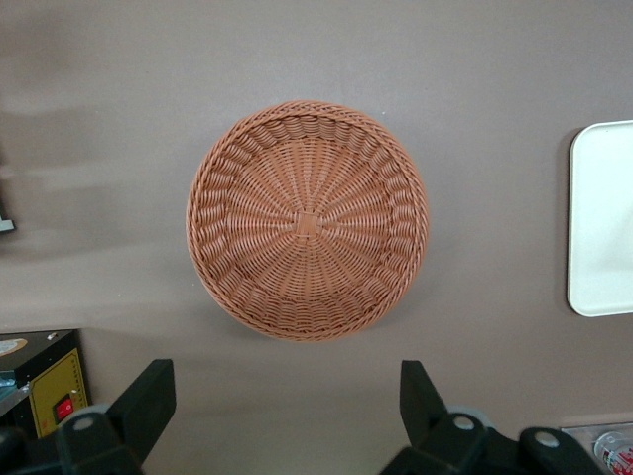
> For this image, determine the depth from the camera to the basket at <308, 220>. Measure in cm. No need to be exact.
The camera is 51 cm from the basket at <308, 220>.
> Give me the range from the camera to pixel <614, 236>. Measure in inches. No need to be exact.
21 in, roughly.
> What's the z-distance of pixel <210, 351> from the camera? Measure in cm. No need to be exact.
About 55 cm.
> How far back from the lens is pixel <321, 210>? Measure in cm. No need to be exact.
Maybe 50 cm.
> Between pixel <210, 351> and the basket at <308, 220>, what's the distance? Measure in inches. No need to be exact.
The distance is about 9 in.
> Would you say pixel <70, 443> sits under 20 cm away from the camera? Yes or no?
yes
